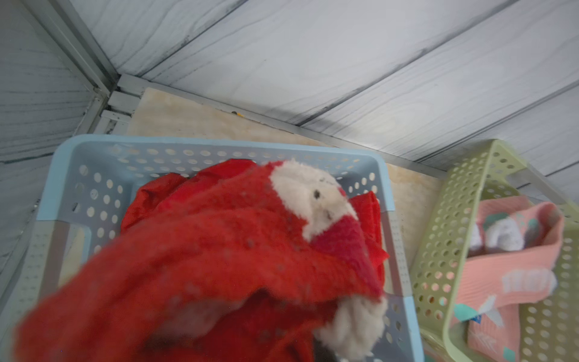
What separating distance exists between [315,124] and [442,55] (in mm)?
197

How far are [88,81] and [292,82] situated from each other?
28.6 centimetres

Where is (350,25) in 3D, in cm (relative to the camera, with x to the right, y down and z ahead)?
(6.4, -18.2, 23.7)

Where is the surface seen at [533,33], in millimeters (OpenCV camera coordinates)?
(243, -153, 208)

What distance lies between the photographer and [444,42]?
0.740ft

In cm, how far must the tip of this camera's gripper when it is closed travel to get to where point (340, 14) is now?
28.0

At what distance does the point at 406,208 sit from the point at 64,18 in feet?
1.703

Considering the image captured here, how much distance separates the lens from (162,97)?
1.026ft

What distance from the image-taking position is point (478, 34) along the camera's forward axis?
0.215 meters

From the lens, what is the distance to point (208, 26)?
0.808 ft

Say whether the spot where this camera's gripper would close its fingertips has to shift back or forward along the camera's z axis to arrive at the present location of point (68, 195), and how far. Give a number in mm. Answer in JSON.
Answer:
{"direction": "forward", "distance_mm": 64}

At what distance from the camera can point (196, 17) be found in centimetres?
23.8

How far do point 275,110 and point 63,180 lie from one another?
0.882ft

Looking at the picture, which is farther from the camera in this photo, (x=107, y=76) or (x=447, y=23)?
(x=107, y=76)

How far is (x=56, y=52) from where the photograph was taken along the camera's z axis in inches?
9.62

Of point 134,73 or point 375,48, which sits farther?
point 134,73

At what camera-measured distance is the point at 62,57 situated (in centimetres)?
25.1

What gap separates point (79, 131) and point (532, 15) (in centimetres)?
58.7

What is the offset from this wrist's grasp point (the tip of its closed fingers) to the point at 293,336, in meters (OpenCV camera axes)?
(-0.001, -0.004, -0.026)

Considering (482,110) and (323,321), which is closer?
(323,321)

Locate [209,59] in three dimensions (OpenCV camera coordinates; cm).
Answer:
(-12.0, -17.1, 28.1)

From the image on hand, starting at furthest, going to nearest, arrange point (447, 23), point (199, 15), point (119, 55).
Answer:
point (119, 55) > point (199, 15) > point (447, 23)

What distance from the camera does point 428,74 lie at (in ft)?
0.850

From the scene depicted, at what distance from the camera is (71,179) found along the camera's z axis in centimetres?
16.3

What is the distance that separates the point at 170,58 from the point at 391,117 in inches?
13.56

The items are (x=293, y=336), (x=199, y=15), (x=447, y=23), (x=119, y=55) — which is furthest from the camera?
(x=119, y=55)

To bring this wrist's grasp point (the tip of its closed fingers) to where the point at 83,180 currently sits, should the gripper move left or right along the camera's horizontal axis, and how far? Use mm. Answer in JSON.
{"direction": "left", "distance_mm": 183}
